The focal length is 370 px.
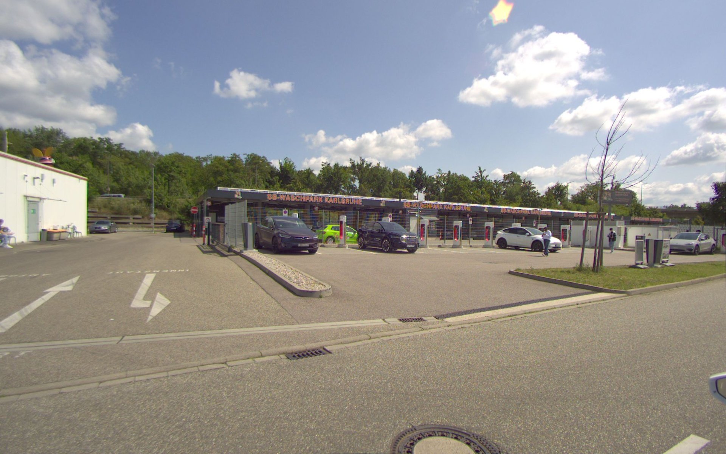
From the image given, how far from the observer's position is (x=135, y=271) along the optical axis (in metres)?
10.1

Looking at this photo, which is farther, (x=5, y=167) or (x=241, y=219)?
(x=5, y=167)

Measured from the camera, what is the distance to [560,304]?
7.78m

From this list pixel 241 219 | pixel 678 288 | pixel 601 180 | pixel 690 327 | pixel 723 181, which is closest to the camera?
pixel 690 327

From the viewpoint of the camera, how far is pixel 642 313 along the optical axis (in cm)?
712

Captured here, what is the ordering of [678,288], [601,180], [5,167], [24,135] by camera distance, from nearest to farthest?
[678,288]
[601,180]
[5,167]
[24,135]

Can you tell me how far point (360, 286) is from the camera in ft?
28.9

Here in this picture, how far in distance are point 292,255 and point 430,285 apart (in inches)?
276

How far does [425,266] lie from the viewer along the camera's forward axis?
1301cm

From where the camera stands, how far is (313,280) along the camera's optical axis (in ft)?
28.3

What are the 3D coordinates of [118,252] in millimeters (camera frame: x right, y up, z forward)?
(-9613, -856, 14471)

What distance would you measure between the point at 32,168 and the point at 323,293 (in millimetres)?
23304

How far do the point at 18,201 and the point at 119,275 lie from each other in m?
16.8

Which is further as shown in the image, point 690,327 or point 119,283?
point 119,283

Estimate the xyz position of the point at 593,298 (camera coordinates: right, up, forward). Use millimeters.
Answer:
(5339, -1543, 8734)

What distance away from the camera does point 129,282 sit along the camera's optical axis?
27.9 feet

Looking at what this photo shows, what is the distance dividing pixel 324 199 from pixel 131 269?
2601 centimetres

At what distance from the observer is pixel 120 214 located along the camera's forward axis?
1887 inches

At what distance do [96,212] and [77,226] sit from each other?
73.8ft

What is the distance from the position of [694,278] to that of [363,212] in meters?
53.6

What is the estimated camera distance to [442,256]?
686 inches

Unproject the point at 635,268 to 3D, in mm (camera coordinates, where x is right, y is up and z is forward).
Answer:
(10011, -1394, 13804)

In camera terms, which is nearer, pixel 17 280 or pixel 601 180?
pixel 17 280
